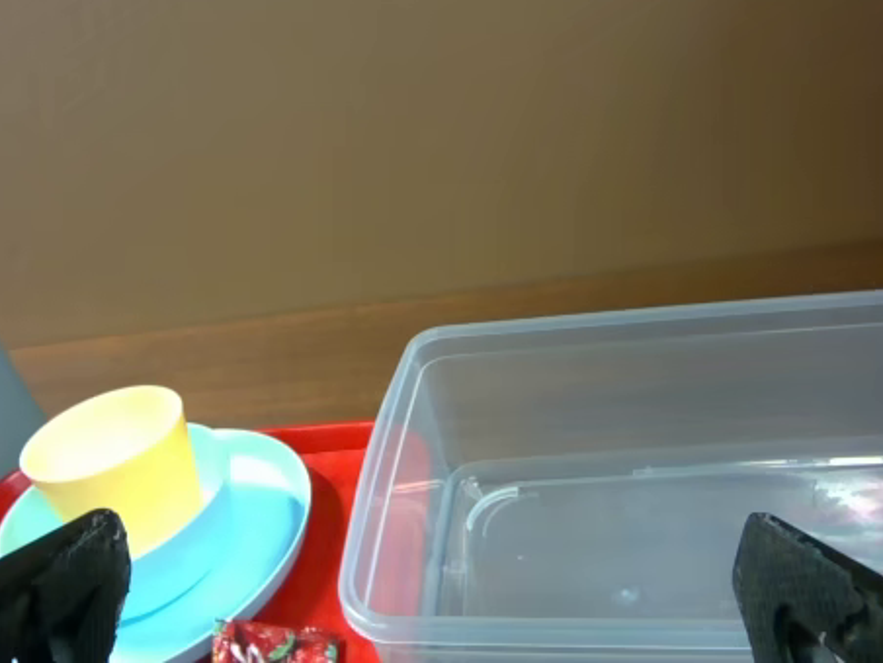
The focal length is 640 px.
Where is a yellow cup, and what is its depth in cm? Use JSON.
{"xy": [110, 456], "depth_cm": 31.1}
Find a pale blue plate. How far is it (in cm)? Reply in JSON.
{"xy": [266, 505], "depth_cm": 37.1}
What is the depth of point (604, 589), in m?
0.29
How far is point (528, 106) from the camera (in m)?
0.55
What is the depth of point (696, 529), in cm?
31.4
